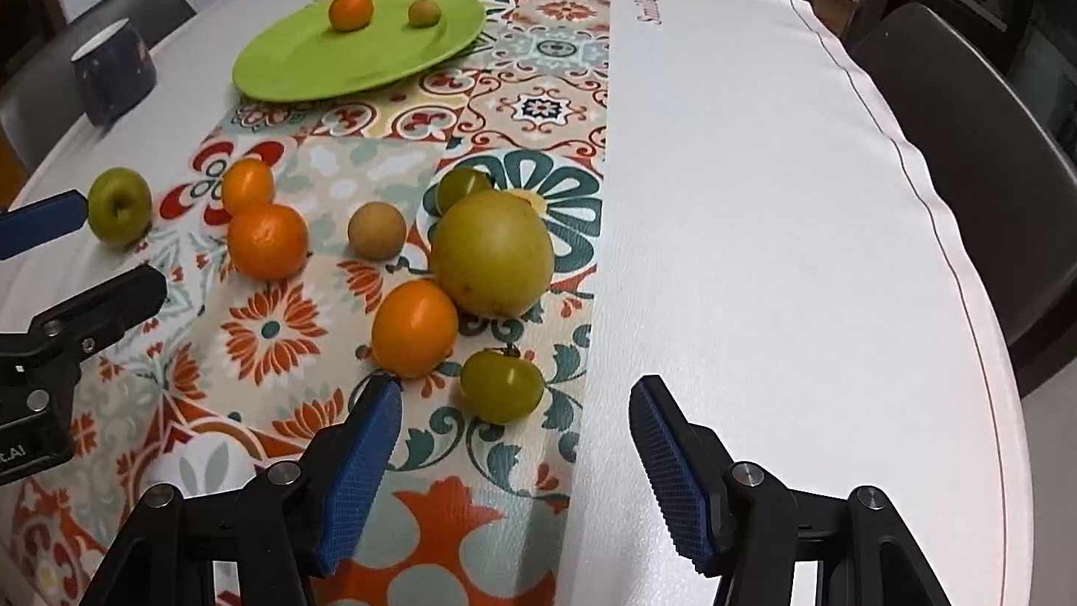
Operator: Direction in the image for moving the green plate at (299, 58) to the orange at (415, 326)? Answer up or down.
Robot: down
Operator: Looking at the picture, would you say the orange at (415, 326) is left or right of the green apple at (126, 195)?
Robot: right
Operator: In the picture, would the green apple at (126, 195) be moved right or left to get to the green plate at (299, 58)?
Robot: right
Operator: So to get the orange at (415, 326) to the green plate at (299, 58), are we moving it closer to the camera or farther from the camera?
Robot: farther
